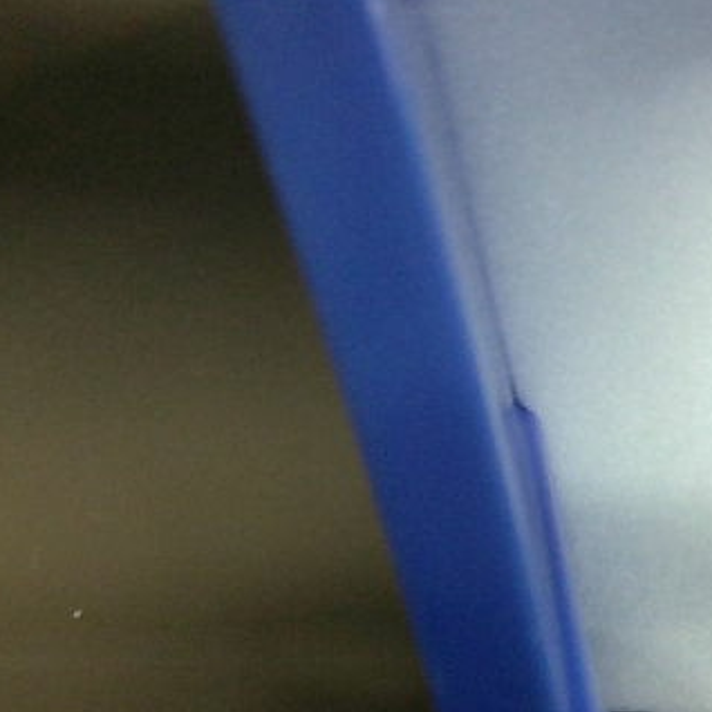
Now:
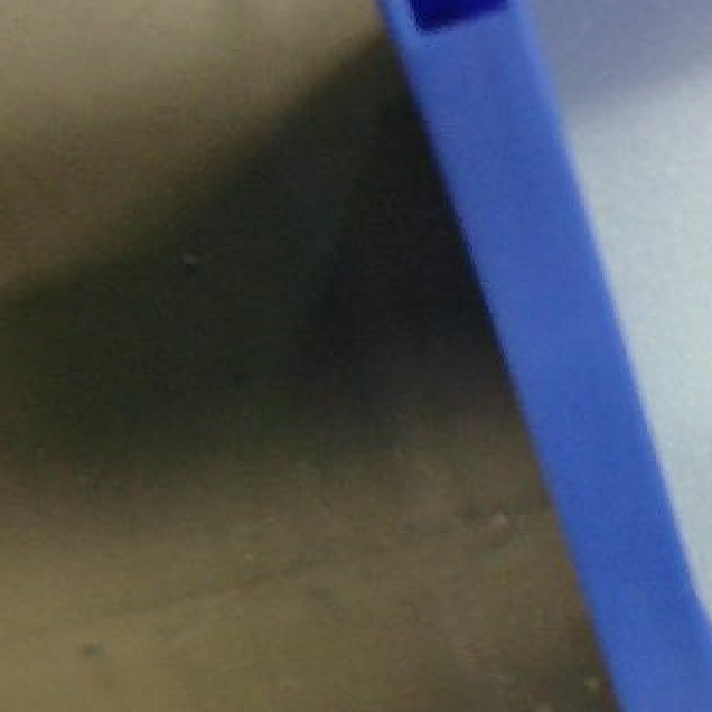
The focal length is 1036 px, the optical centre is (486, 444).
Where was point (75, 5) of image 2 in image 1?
out of view
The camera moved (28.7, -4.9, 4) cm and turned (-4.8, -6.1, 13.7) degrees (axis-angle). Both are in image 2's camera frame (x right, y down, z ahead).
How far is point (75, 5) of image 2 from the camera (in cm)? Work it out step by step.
In image 1: out of view, so can't triangulate
Depth by eye ≈ 20.1 cm
